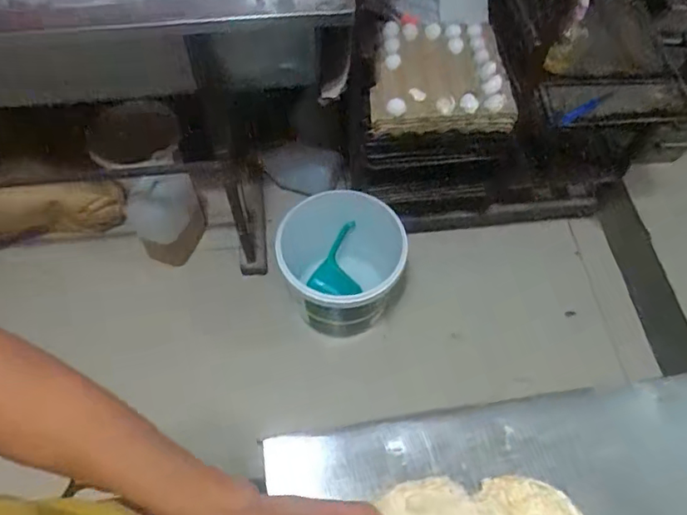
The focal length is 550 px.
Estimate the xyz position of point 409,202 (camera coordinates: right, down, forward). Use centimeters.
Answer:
(18.9, -15.8, 157.2)

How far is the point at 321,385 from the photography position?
6.081ft

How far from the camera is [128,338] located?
1.724 metres

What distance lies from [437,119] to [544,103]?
12.53 inches

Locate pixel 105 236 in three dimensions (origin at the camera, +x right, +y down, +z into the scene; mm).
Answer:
(-728, -65, 1679)

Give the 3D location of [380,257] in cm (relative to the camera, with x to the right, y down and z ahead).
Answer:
(10.7, -0.1, 158.9)

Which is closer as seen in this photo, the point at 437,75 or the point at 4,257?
the point at 437,75

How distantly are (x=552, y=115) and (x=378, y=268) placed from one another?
0.622m

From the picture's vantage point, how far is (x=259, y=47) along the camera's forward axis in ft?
3.414

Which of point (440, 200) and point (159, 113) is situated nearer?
point (159, 113)

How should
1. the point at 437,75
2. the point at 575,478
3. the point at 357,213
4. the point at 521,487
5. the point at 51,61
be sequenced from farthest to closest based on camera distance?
the point at 357,213
the point at 437,75
the point at 51,61
the point at 575,478
the point at 521,487

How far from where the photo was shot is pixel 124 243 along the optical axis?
1.678m

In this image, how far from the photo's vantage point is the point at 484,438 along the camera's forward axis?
56.6cm

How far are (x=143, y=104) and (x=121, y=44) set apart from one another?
342 millimetres

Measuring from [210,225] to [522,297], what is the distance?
1.043 meters

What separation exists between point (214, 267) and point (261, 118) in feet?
1.713

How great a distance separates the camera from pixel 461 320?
74.24 inches

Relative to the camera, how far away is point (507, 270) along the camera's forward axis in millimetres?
1814

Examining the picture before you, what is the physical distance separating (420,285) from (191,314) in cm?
76.3

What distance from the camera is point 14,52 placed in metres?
1.045

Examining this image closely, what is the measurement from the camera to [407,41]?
50.32 inches

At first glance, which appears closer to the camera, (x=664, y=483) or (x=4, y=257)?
(x=664, y=483)

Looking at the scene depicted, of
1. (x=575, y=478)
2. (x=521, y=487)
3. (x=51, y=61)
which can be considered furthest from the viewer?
(x=51, y=61)
